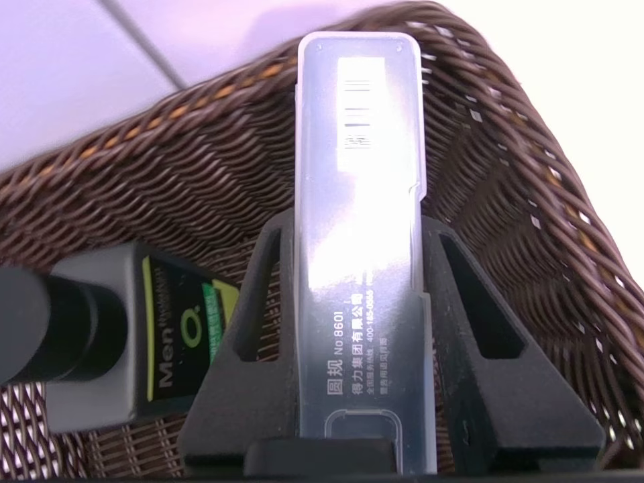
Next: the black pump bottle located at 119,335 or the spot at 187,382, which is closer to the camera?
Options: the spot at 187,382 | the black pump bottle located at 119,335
the black pump bottle located at 119,335
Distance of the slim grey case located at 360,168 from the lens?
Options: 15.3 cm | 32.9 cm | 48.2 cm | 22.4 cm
15.3 cm
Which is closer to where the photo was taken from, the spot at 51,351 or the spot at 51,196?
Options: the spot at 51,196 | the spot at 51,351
the spot at 51,351
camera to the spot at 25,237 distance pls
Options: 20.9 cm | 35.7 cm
20.9 cm
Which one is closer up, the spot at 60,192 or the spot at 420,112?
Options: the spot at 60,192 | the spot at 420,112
the spot at 420,112
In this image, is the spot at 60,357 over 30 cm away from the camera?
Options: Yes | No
No
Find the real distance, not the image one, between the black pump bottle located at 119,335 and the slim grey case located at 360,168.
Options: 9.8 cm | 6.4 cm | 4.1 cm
9.8 cm
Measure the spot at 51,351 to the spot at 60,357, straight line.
0.5 cm
